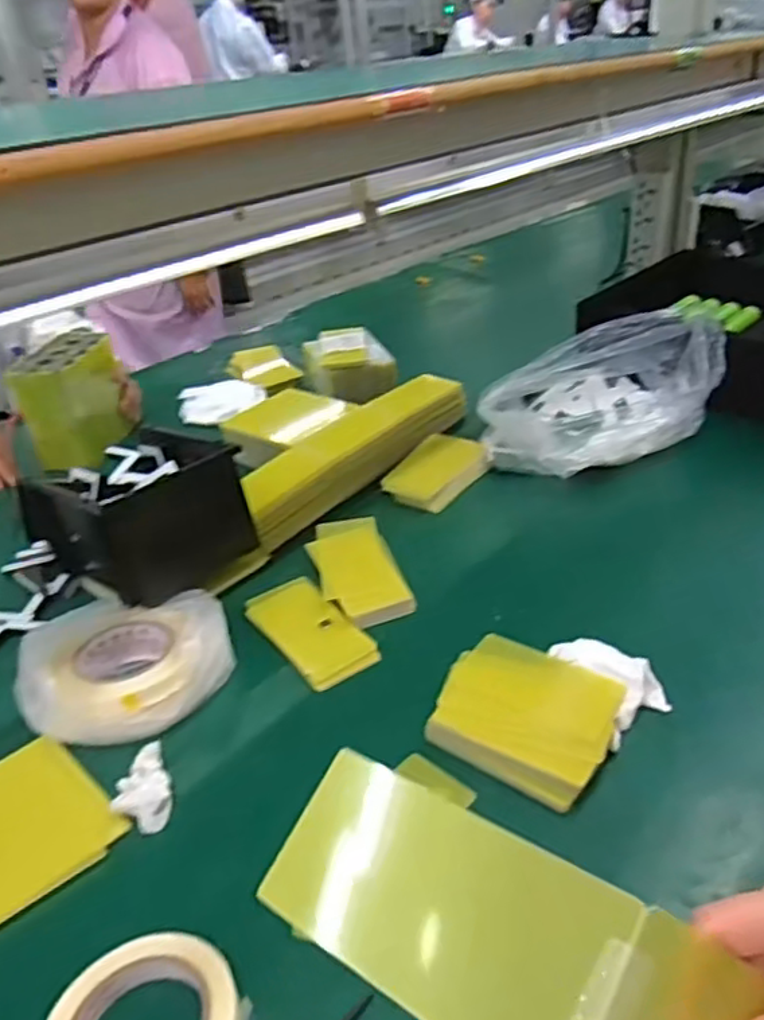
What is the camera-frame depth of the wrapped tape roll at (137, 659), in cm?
69.7
